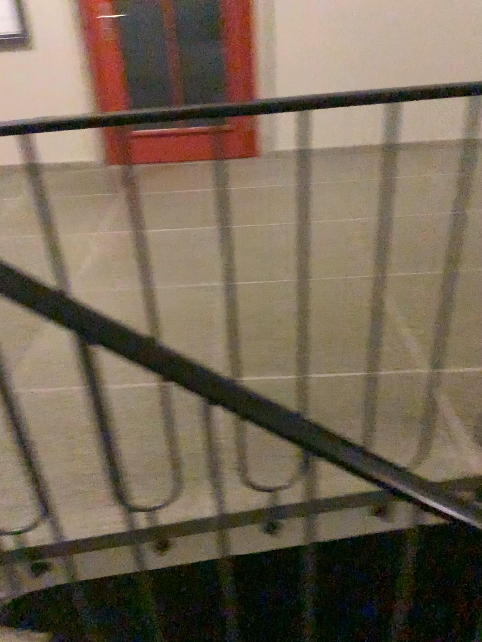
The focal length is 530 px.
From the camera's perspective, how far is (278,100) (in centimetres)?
103

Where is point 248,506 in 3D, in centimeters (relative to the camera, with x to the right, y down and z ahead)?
(2, 49, 134)

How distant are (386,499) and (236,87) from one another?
10.9ft

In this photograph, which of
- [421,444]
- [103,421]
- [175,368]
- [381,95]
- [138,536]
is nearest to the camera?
[175,368]

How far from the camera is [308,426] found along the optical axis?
712 millimetres

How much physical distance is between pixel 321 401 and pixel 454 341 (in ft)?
1.88

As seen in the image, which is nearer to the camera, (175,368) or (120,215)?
(175,368)

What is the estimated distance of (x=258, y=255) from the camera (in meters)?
2.55

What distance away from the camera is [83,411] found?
1.63 m

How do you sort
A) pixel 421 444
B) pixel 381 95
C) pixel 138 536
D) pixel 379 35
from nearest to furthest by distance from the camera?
pixel 381 95, pixel 138 536, pixel 421 444, pixel 379 35

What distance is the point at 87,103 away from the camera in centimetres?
392

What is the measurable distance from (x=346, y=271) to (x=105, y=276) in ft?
3.58

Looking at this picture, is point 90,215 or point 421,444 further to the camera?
point 90,215

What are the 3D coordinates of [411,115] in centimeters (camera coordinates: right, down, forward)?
(137, -158, 423)

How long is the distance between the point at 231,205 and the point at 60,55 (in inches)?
69.3

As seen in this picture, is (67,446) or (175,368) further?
(67,446)

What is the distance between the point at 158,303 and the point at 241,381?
651mm

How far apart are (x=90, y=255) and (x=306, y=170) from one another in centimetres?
161

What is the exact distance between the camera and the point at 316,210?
3035mm

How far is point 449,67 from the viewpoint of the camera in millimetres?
3672

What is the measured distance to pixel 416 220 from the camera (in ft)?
9.36

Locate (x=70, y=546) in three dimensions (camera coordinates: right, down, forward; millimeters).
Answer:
(-333, 457, 1043)

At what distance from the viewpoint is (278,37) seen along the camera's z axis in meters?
3.70
